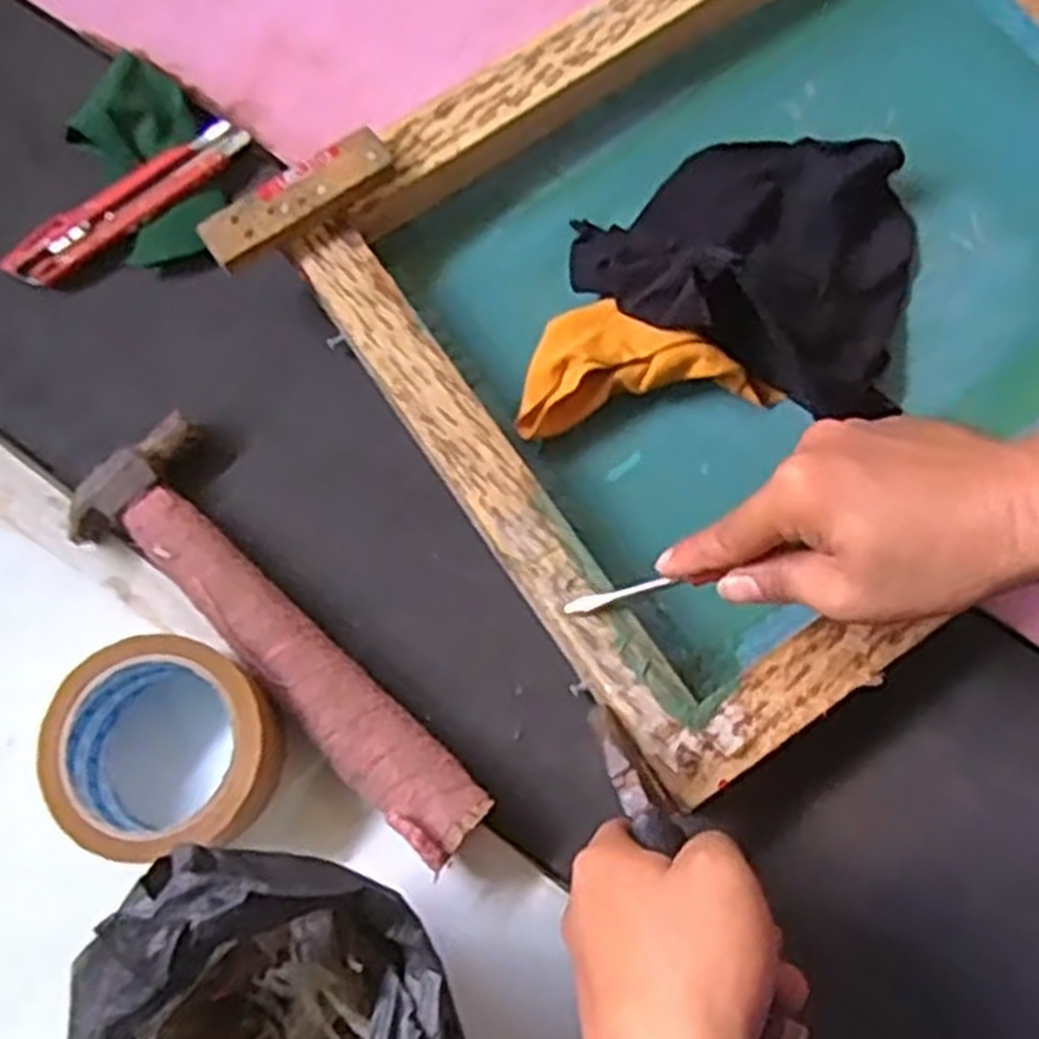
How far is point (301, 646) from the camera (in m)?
0.490
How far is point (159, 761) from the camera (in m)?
0.454
